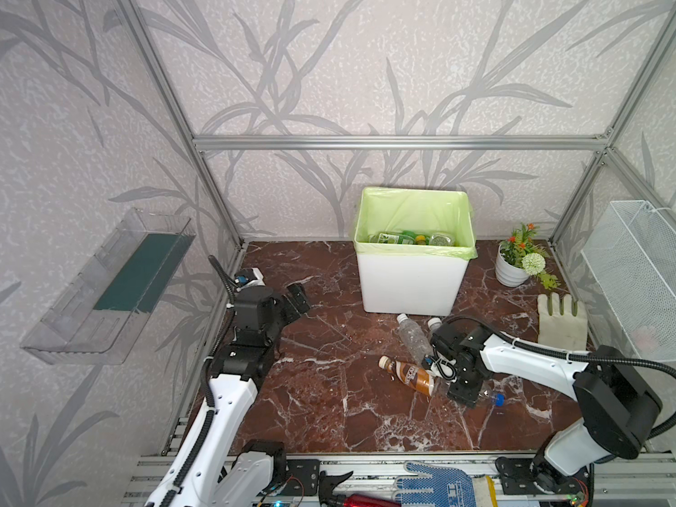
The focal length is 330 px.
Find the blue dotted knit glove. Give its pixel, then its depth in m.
(453, 491), 0.726 m
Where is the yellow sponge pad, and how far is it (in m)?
(485, 489), 0.730 m
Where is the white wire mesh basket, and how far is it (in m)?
(666, 313), 0.781 m
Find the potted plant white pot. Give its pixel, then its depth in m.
(520, 258), 1.004 m
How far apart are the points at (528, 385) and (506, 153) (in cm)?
68.7
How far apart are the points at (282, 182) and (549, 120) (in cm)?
82.9
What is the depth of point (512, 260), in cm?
105.6
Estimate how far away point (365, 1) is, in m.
0.741
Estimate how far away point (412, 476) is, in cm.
74.8
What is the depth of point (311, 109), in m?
0.919
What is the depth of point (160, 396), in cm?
85.1
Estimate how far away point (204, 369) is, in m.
0.537
